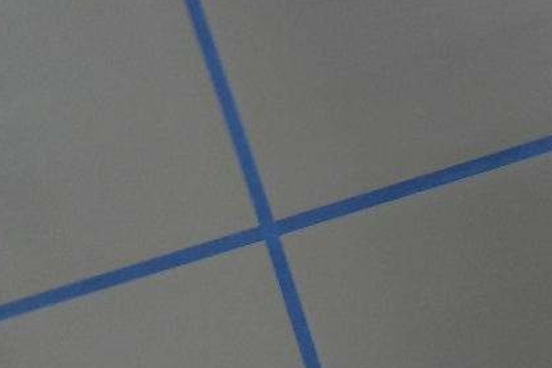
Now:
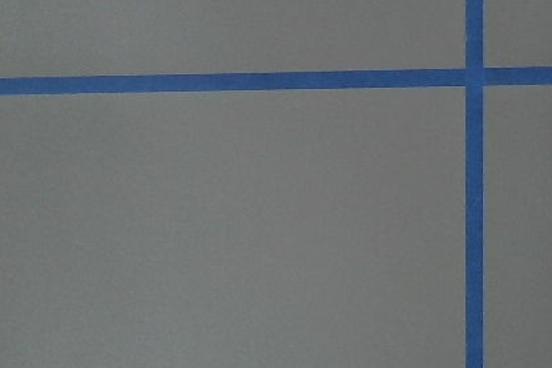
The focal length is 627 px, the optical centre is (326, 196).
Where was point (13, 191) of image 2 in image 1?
out of view
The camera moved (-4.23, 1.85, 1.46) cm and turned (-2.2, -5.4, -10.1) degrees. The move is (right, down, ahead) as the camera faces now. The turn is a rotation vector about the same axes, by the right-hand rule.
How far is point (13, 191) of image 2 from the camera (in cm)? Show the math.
Same point in image 1: out of view, so can't triangulate
Depth ≈ 38.4 cm
